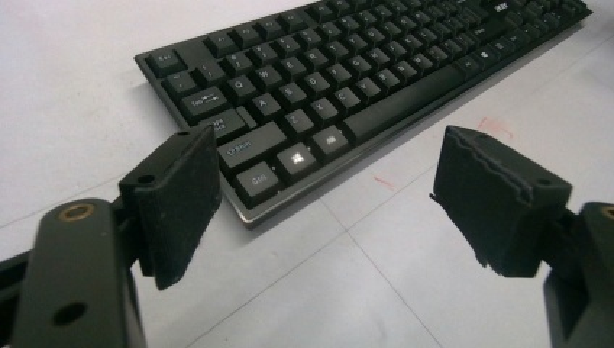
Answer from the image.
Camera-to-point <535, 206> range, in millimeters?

71 mm

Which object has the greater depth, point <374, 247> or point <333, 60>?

point <333, 60>

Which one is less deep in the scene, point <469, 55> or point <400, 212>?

point <400, 212>

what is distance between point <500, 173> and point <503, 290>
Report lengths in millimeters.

121 mm

